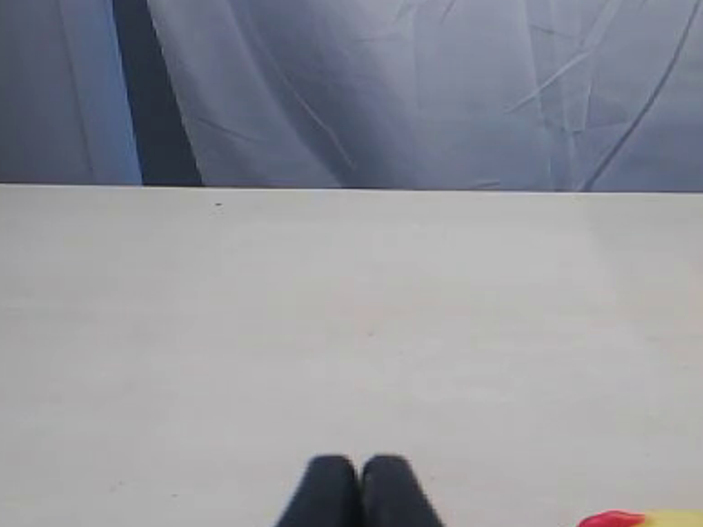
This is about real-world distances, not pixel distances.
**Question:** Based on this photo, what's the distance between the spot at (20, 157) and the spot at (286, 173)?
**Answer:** 35.5cm

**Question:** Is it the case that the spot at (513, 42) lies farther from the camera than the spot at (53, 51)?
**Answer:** No

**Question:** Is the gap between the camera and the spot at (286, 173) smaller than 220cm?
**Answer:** Yes

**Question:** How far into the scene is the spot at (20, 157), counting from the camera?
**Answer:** 109.6cm

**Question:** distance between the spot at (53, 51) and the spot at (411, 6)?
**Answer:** 45.9cm

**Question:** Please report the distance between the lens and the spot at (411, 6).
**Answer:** 80.3cm

